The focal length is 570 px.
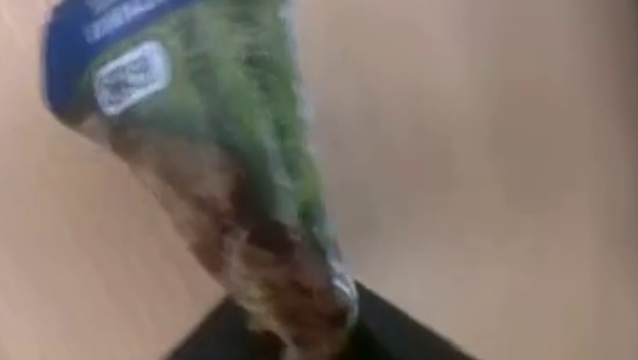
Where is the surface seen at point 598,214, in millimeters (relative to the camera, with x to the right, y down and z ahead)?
(57, 8, 125)

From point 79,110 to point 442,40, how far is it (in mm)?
68

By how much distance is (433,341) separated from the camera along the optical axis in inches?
3.14

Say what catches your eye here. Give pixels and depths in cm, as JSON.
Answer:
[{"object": "green-and-blue granola bar", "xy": [209, 141], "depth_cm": 7.3}]

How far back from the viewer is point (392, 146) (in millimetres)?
116

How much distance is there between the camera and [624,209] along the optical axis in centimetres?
12.5

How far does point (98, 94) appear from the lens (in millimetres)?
73

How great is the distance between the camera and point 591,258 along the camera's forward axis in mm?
127

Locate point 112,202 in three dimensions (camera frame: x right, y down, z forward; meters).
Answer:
(-0.042, 0.005, 0.111)

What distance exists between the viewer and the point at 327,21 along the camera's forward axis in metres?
0.108

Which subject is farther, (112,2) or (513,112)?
(513,112)

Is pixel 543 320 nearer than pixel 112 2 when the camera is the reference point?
No

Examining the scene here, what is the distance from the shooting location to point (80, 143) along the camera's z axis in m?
0.108

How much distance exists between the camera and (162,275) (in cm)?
11.6

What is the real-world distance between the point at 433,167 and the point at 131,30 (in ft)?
0.224

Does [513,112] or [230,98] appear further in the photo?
[513,112]

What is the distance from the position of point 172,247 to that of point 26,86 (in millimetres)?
43

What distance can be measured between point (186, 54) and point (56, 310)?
0.244ft
